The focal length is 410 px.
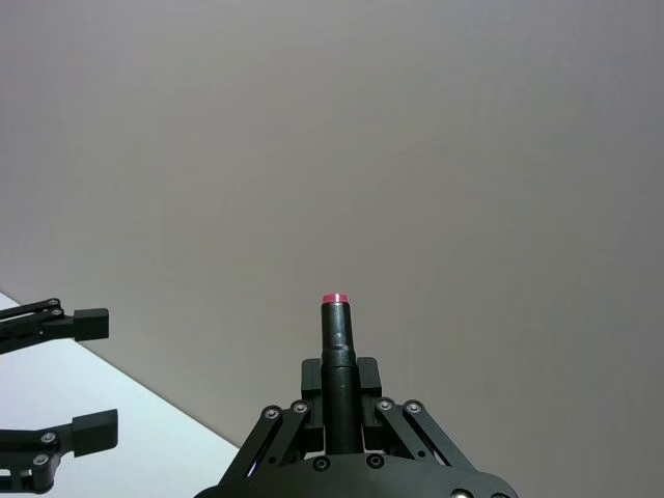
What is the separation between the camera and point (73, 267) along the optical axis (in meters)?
0.524

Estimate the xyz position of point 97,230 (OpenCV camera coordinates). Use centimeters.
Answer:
(-28.1, -2.3, 49.1)

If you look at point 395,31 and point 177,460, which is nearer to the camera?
point 395,31

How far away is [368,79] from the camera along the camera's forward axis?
312 millimetres

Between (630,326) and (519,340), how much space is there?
0.065 metres

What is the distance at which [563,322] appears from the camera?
0.877ft

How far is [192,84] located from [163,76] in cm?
4.1

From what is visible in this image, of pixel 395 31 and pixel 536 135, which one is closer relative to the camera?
pixel 536 135

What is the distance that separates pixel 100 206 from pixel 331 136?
1.031 feet

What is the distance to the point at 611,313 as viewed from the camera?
0.831 feet

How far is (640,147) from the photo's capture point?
9.23 inches

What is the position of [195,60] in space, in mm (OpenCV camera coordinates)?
(-128, -182, 390)

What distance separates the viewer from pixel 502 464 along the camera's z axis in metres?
0.299

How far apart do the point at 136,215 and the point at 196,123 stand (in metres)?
0.132

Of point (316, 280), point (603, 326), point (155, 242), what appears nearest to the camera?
point (603, 326)

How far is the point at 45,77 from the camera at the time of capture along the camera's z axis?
0.507 metres

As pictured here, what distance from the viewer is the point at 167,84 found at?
41.0 centimetres

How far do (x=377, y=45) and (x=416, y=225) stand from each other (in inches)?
5.47

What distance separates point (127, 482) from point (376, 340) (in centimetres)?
24.7

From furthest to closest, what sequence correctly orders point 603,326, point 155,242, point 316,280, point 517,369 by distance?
point 155,242, point 316,280, point 517,369, point 603,326

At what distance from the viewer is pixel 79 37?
46.7cm

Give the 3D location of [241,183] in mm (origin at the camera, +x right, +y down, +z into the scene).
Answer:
(-82, -62, 383)

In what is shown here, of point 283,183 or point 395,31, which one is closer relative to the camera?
point 395,31
